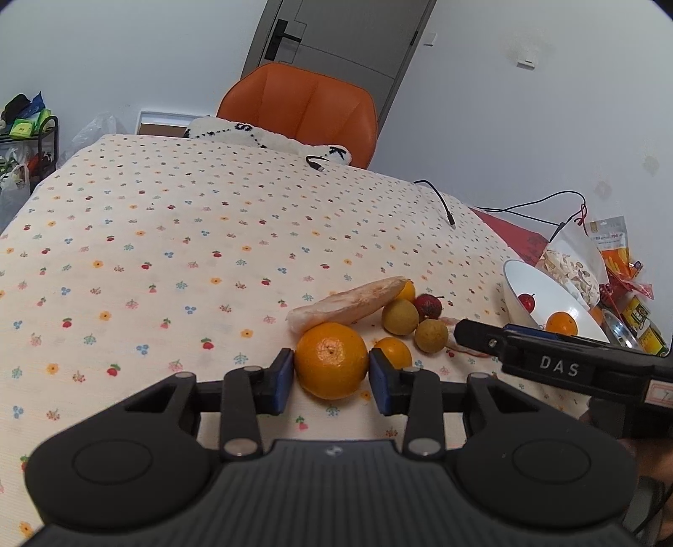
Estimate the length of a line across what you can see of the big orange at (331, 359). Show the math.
Actual span ≈ 3.8 cm
Edge pixels: (331, 322), (331, 401)
Apparent span = 401 - 322 = 79 px
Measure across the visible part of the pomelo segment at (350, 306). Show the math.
Actual span ≈ 2.1 cm
Edge pixels: (345, 291), (355, 322)
Apparent span = √((355 - 345)² + (322 - 291)²) = 33 px
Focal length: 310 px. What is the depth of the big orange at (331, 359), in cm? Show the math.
Distance from the camera = focal length × actual span / apparent span = 310 × 3.8 / 79 = 14.9 cm
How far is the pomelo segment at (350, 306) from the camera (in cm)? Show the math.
Distance from the camera = focal length × actual span / apparent span = 310 × 2.1 / 33 = 19.7 cm
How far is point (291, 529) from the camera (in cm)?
3.8
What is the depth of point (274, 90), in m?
0.80
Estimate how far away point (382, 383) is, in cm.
11.4
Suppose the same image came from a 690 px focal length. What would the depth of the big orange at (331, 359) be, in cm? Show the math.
Distance from the camera = focal length × actual span / apparent span = 690 × 3.8 / 79 = 33.2 cm
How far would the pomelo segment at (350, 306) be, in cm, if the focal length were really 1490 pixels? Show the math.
Distance from the camera = focal length × actual span / apparent span = 1490 × 2.1 / 33 = 94.8 cm
